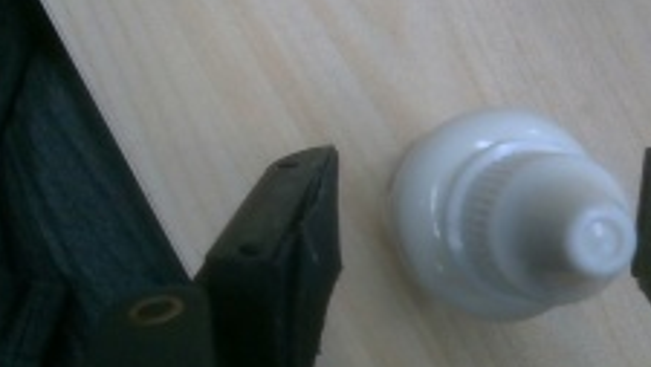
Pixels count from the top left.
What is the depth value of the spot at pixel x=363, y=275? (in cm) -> The spot at pixel x=363, y=275 sits about 13.5 centimetres away.
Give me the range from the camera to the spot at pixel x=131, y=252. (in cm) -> Roughly 23.2 centimetres from the viewpoint.
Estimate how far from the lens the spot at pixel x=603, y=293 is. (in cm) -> Its depth is about 13.3 centimetres.
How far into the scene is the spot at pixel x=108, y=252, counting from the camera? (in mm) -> That's 232 millimetres.
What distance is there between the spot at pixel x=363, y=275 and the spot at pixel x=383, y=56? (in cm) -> It's about 4.7 centimetres.
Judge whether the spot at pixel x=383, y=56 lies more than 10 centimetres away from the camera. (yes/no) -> yes
